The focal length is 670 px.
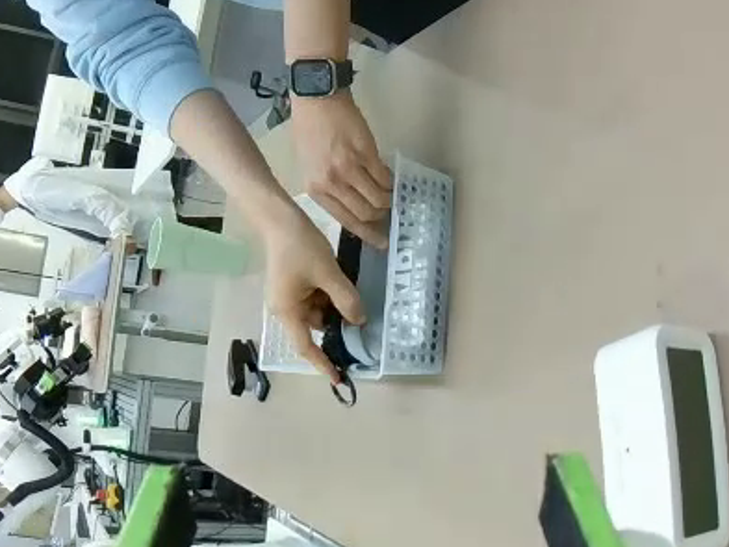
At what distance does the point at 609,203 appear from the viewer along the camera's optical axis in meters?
0.481

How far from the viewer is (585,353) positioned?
1.571 feet

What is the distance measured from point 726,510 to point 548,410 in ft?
0.590

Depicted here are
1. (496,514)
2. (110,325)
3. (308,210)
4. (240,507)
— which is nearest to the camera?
(496,514)

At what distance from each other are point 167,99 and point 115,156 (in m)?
4.101

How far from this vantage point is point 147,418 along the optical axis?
2401mm

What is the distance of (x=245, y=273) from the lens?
1.136 meters

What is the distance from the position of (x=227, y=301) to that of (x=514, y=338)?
74.3 cm

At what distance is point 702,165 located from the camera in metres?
0.410

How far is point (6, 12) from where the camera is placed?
199.16 inches

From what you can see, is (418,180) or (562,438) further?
(418,180)

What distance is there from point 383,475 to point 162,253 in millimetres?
560

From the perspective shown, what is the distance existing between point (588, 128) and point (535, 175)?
0.067m

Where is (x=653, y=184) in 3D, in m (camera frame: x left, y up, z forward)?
(-0.207, 0.063, 0.445)

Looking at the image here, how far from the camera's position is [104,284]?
2.276 meters

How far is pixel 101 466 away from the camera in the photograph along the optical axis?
231.8cm

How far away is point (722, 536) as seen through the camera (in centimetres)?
33.2

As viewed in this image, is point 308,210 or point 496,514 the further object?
point 308,210

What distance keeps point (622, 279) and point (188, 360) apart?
309.2 cm

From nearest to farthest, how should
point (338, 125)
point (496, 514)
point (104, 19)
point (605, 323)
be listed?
point (605, 323)
point (496, 514)
point (338, 125)
point (104, 19)

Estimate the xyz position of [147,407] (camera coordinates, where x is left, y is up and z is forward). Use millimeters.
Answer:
(820, -509, 2415)

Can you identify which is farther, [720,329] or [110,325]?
[110,325]

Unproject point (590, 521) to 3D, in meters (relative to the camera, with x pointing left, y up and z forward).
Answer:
(-0.041, -0.044, 0.109)
